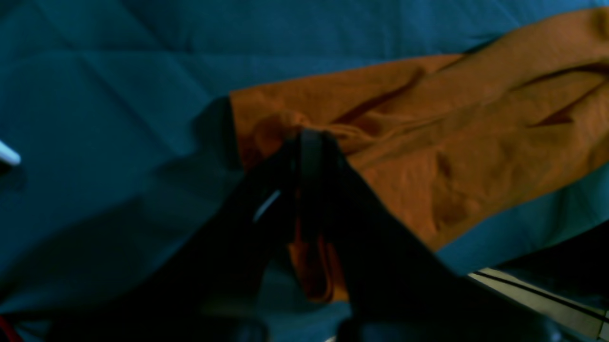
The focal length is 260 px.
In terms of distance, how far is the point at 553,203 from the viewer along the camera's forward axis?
226 mm

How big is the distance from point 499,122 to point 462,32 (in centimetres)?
6.9

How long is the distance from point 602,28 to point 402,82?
18.6 centimetres

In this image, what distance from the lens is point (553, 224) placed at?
0.229 meters

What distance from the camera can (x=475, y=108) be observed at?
181 mm

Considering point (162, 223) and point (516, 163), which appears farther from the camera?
point (516, 163)

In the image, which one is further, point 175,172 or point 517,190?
point 517,190

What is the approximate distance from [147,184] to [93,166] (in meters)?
0.025

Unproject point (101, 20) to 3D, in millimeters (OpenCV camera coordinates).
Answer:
(-100, -74, 122)

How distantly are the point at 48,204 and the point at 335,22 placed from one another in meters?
0.181

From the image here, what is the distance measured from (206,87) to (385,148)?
0.110 m

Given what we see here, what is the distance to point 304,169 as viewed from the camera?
0.096 meters

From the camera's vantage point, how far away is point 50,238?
12.6cm

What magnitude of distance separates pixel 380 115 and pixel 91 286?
0.604 feet

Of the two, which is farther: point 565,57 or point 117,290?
point 565,57

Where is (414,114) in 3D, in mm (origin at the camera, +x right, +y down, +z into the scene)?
(65, -37, 161)

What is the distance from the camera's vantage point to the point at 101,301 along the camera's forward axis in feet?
0.442

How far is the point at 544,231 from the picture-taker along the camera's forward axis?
0.744 feet

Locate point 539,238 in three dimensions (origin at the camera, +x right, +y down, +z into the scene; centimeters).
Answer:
(20.4, 5.7, 22.6)

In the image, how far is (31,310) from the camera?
126mm

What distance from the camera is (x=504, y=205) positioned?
0.609 feet
